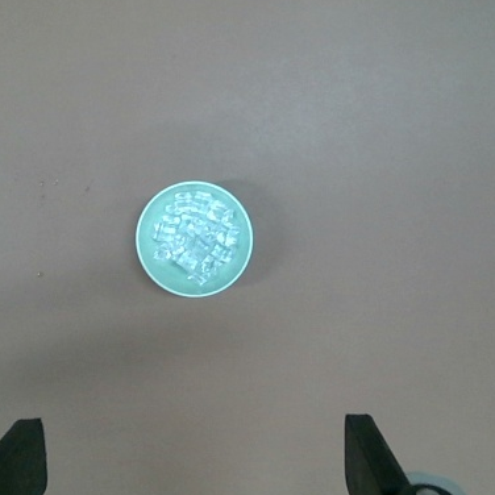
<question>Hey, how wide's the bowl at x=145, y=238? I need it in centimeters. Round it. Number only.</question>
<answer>14</answer>
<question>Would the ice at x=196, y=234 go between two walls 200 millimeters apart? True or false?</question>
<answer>true</answer>
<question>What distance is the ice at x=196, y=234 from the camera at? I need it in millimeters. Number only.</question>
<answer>612</answer>
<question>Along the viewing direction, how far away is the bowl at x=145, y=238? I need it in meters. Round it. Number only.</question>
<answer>0.61</answer>
